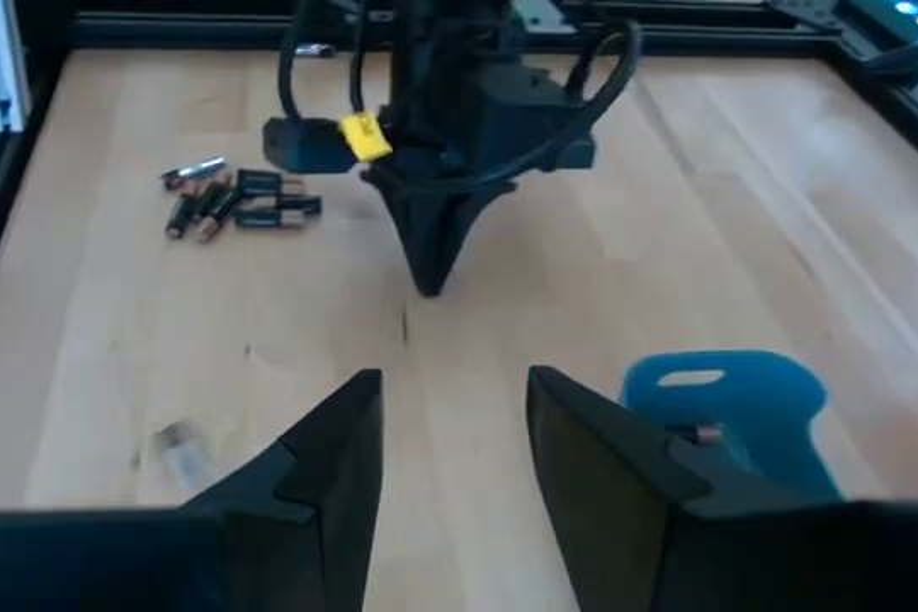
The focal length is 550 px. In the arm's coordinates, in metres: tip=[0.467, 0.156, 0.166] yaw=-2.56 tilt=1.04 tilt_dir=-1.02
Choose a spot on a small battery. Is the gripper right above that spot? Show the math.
Small battery: at (257, 220)
Going straight down, the gripper lands at: (406, 586)
Error right in the image: about -0.098 m
Error up in the image: about 0.207 m
Image right, in the arm's axes = (cos(yaw), sin(yaw)) = (cos(-2.56), sin(-2.56)) = (-0.836, -0.549)
Image up, in the arm's axes = (-sin(yaw), cos(yaw)) = (0.549, -0.836)
Move = error right * image right + error up * image up = -0.098 * (-0.836, -0.549) + 0.207 * (0.549, -0.836) = (0.196, -0.119) m
Goal = tip + move = (0.467, 0.156) + (0.196, -0.119) = (0.663, 0.037) m
Length of the move = sqrt(0.196^2 + (-0.119)^2) = 0.229 m
Lined up (within 0.02 m)? 0.229 >= 0.02, so no
